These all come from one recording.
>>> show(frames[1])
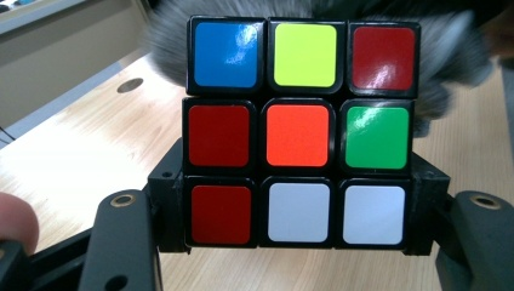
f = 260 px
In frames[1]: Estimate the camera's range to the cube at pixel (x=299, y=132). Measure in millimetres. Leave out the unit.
71
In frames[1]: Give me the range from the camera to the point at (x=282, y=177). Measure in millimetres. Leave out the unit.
73
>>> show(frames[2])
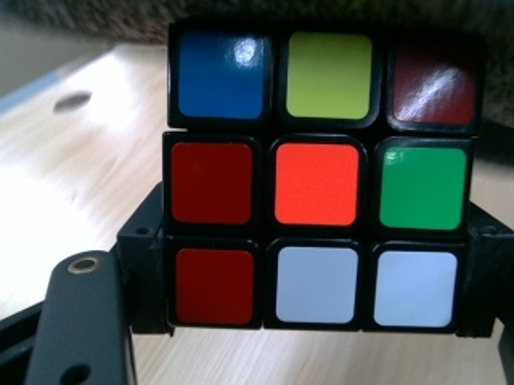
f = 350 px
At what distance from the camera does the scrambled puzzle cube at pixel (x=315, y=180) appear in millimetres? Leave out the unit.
72
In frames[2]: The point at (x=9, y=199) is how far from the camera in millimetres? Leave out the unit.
311
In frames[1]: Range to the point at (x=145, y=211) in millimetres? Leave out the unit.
67
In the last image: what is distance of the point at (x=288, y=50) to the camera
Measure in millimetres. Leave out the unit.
67
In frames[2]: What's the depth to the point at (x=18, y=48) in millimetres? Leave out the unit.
1440
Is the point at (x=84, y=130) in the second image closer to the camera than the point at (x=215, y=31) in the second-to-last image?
no
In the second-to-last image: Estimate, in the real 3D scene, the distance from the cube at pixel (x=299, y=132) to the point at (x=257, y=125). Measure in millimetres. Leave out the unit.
12
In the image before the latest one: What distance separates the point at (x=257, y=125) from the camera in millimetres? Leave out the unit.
72
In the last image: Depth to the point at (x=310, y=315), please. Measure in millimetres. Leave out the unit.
76
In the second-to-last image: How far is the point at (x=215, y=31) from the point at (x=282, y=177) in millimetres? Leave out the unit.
43
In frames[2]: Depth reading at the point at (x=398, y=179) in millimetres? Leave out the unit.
71
